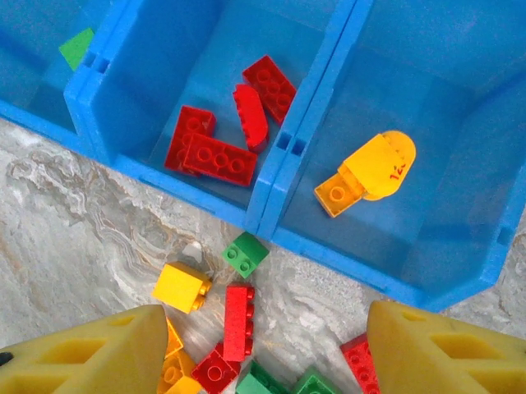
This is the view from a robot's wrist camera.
[request] If the yellow lego seen at [182, 287] tows the yellow brick seen at [337, 196] behind it, which way is the pair heading in the image, right or left?
[reply] left
[request] If a robot mixed up left and right and fetched what it thought was the right one of the yellow lego seen at [182, 287] and the yellow brick seen at [337, 196] in this image, which would it bring, the yellow lego seen at [182, 287] or the yellow brick seen at [337, 196]?
[reply] the yellow lego
